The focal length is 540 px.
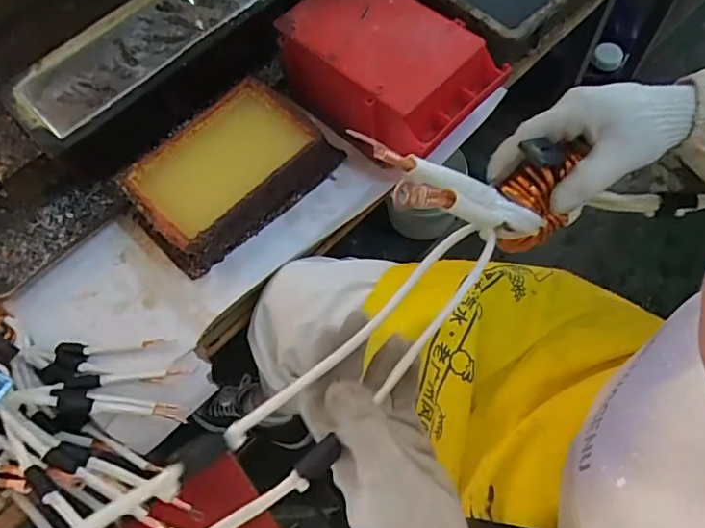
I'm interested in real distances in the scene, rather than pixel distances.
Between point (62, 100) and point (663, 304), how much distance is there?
4.554 ft

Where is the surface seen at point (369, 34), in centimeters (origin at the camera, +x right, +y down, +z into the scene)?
(2.0, -26.0, 60.2)

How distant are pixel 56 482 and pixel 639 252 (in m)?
1.337

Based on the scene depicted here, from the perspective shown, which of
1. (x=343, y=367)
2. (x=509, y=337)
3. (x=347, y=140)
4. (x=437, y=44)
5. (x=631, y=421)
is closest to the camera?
(x=631, y=421)

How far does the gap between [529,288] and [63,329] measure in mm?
493

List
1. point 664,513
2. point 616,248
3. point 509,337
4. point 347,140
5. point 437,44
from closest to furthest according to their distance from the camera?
point 664,513 < point 509,337 < point 437,44 < point 347,140 < point 616,248

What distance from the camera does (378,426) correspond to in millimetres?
322

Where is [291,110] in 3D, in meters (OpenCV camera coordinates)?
(-0.071, -0.181, 0.633)

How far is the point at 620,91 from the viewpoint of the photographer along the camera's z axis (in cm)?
40.1

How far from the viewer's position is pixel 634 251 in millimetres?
1360

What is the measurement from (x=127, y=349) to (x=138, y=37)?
0.369m

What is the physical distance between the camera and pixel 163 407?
0.559 m

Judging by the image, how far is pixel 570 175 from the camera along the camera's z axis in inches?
15.77

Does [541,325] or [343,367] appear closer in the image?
[343,367]

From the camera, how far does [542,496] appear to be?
42.1cm

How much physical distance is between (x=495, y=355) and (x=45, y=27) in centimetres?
75.9

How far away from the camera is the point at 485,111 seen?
2.105ft

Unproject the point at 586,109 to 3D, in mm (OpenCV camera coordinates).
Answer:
(177, -117, 401)

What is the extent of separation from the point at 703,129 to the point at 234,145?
465 millimetres

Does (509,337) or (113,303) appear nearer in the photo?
(509,337)

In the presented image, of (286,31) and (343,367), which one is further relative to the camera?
(286,31)

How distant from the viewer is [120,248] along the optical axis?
0.634 m

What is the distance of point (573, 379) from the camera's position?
1.526ft
